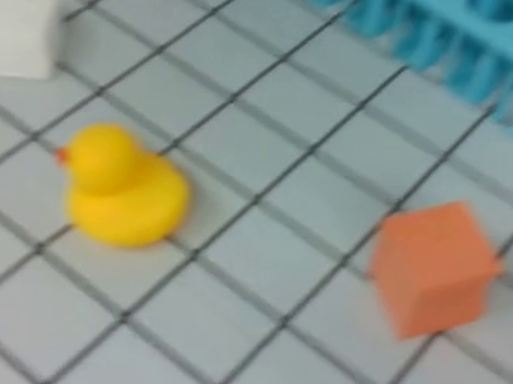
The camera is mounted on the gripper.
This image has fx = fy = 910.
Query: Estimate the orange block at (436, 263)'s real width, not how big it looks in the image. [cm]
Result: 4.7cm.
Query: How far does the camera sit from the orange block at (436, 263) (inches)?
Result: 13.4in.
